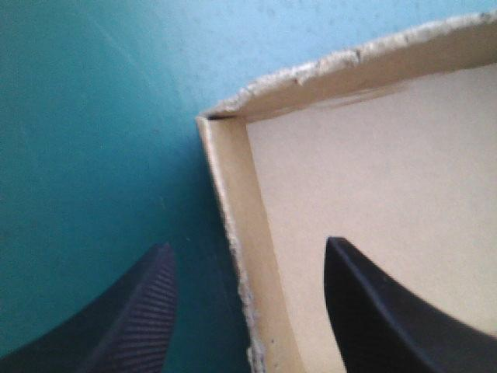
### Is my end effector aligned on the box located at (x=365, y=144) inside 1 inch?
No

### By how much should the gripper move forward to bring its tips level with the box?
About 4.8 inches along the axis.

